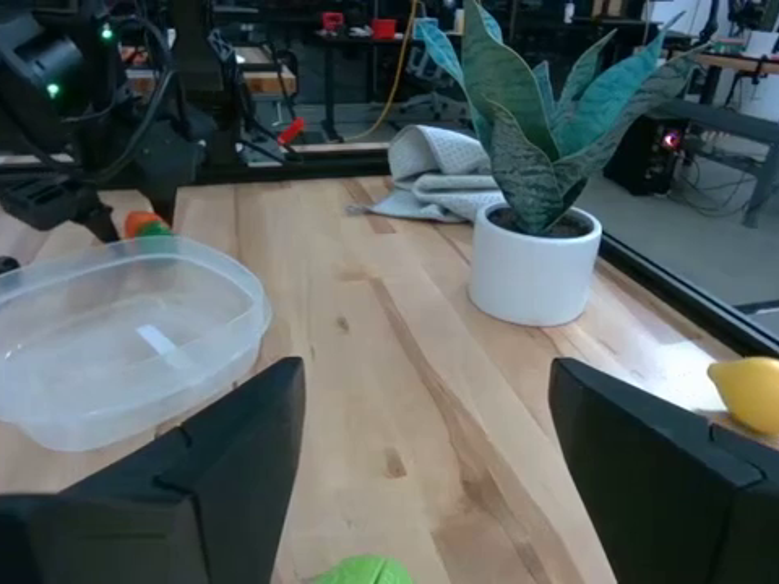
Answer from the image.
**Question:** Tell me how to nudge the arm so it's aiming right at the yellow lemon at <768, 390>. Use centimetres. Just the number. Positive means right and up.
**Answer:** 21.7, -11.2

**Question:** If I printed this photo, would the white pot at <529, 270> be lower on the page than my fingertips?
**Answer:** no

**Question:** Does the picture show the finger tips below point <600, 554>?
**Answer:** no

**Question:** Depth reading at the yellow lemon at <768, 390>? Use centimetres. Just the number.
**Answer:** 31.6

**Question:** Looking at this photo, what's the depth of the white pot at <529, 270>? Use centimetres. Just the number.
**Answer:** 39.6

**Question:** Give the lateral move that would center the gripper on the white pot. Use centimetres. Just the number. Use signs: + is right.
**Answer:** 9.2

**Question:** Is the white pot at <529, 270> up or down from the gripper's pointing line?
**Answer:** down

